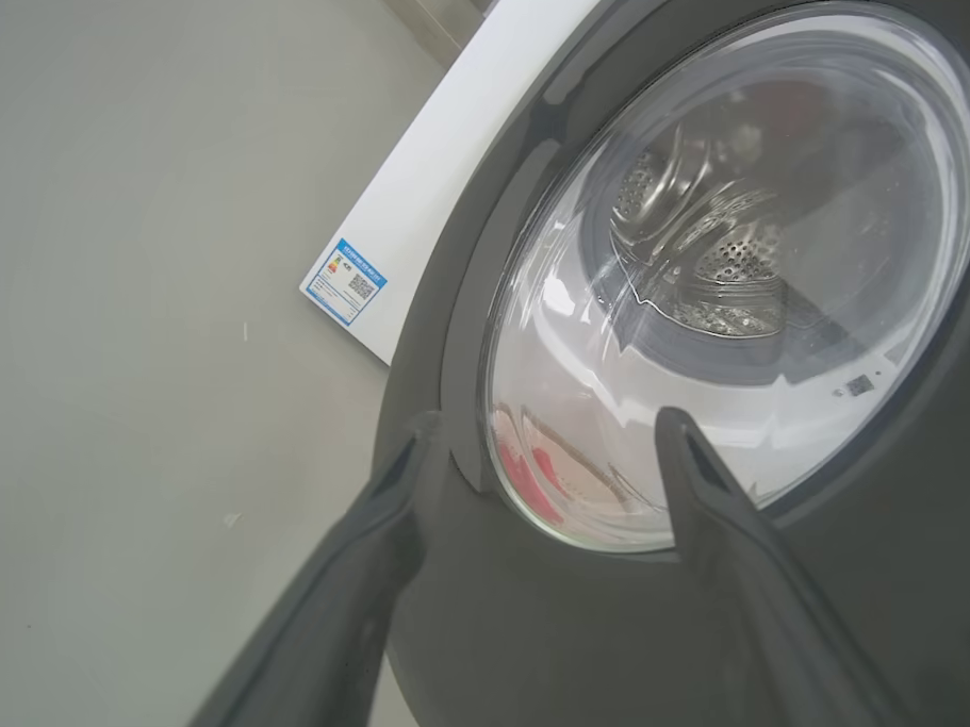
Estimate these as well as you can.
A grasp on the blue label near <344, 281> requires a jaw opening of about 8 centimetres.
